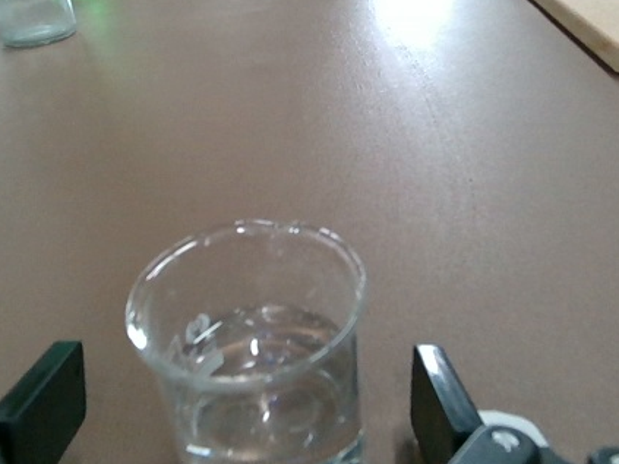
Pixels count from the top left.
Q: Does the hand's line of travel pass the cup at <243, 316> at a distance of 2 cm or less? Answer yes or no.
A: yes
